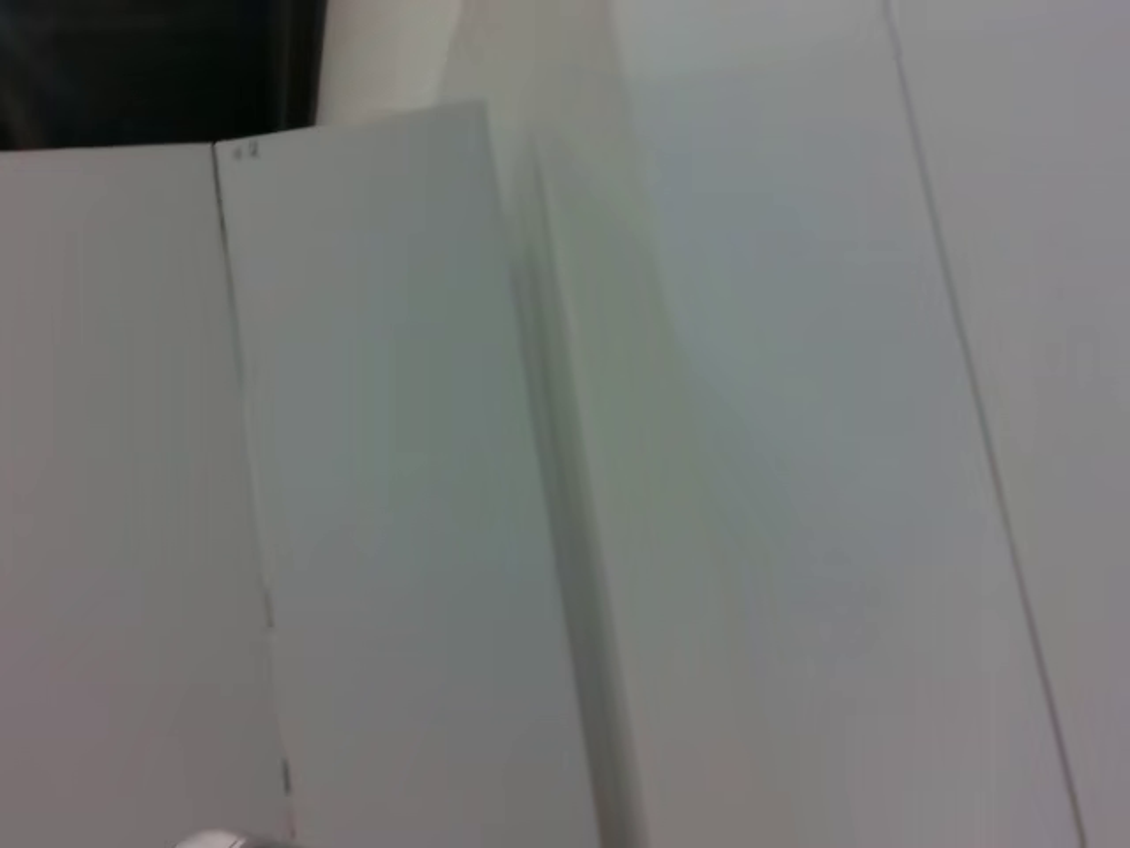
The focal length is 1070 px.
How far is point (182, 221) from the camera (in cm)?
144.3
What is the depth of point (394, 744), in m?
1.337
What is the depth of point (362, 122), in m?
1.481
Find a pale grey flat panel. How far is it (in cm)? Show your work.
Location: (380, 497)
Endpoints: (256, 519), (539, 474)
Apparent size = sqrt((539 - 256)**2 + (519 - 474)**2) = 287 px
Real size ~ 36.9 cm
Distance from the camera = focal length * real size / apparent size = 1070 * 36.9 / 287 = 137.6 cm
